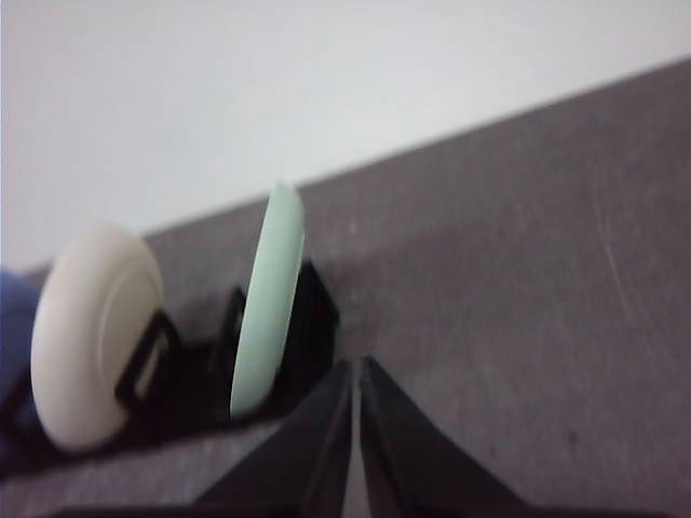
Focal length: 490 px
Question: length the white plate located at (102, 296) please
Report lengths in centimetres.
Answer: Around 17.8cm

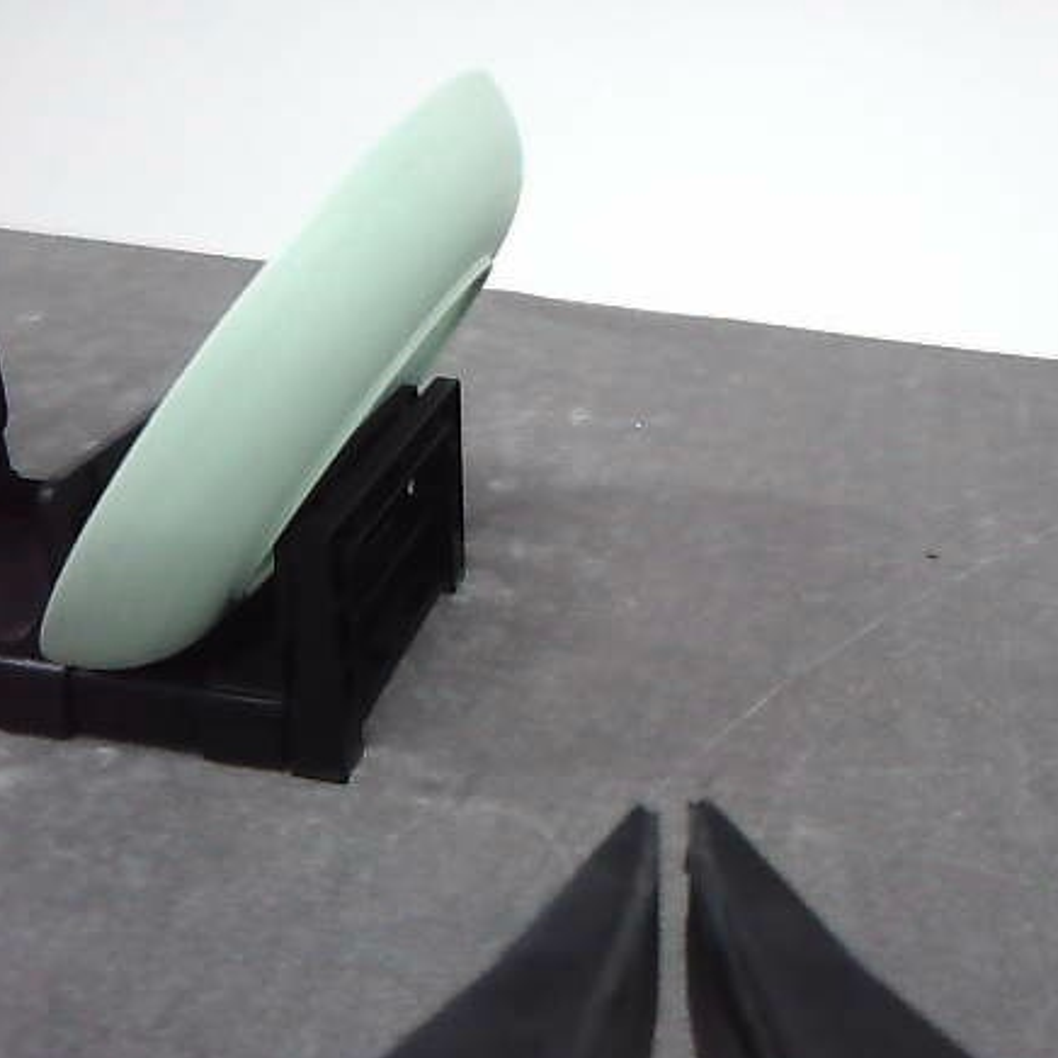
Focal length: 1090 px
Question: length the pale green plate please
Report lengths in centimetres.
Answer: Around 17.5cm

